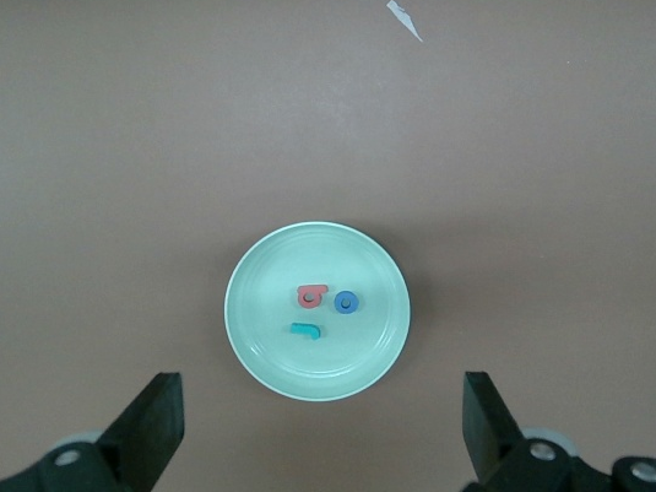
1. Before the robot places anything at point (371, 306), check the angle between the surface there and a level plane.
6 degrees.
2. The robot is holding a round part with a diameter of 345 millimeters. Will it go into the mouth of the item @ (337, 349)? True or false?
False.
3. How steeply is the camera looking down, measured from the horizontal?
79 degrees.
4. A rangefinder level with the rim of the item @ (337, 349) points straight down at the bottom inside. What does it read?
20 millimeters.
